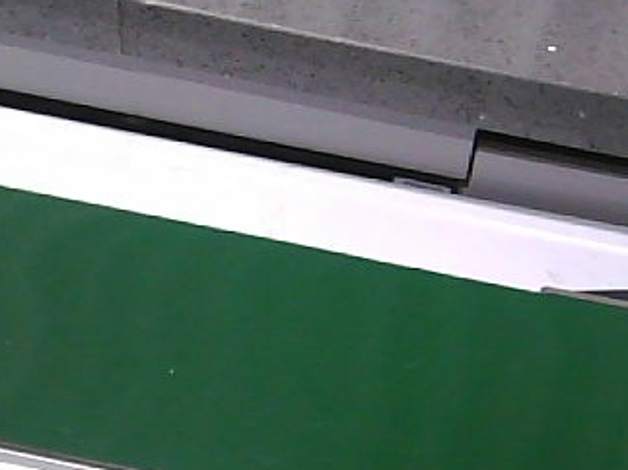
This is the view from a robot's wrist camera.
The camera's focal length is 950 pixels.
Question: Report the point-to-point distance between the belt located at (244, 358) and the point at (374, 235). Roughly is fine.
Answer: 217 mm

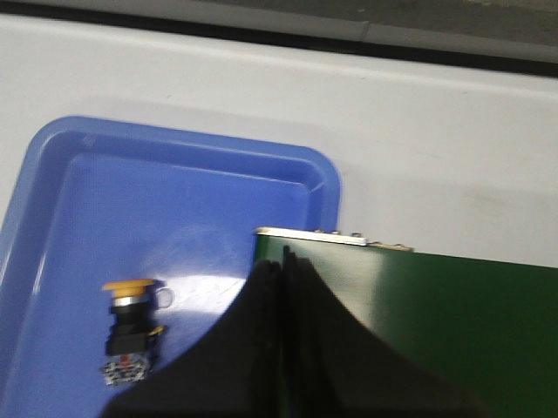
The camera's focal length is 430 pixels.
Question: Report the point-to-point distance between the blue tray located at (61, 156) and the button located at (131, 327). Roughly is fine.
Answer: 158 mm

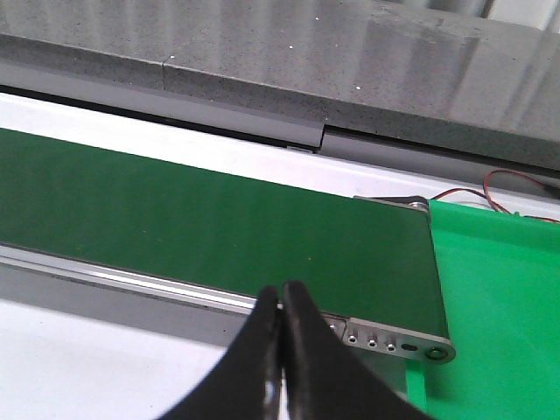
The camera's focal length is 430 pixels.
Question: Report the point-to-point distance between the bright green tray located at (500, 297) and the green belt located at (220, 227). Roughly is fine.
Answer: 298 mm

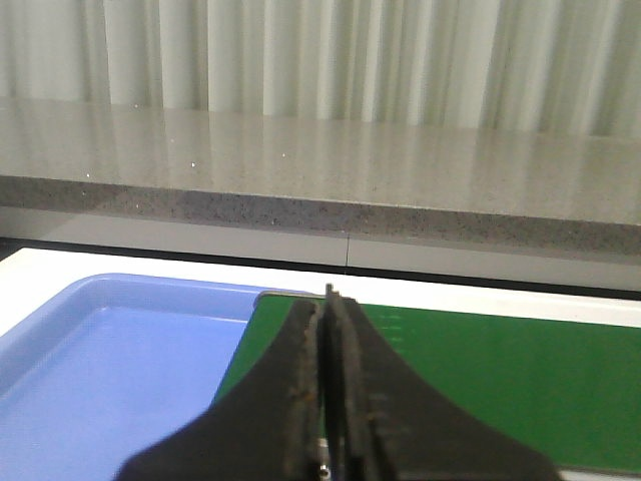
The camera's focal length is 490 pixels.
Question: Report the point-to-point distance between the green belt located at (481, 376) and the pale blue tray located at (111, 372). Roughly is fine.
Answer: 297 mm

